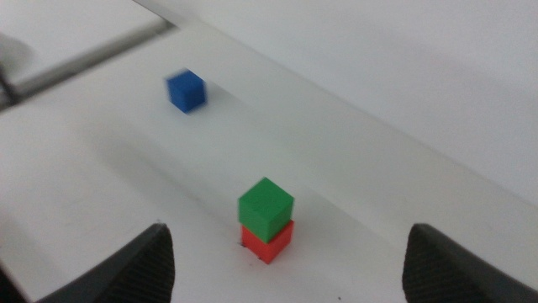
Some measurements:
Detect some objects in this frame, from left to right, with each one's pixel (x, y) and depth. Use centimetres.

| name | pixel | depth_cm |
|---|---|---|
| blue cube | [187, 90] | 66.1 |
| green cube | [266, 208] | 45.2 |
| red cube | [266, 252] | 49.7 |

